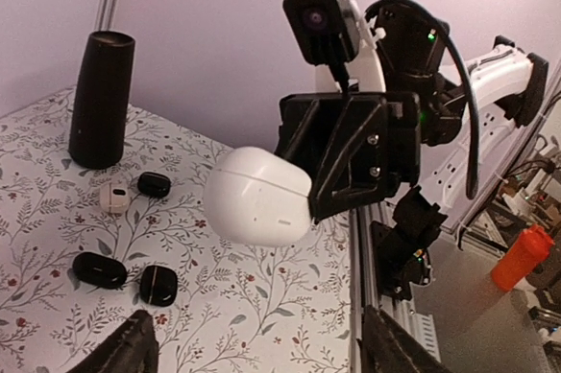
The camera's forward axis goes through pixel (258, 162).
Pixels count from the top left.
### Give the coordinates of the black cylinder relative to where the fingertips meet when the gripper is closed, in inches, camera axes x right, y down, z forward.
(-8.7, -6.6, 13.0)

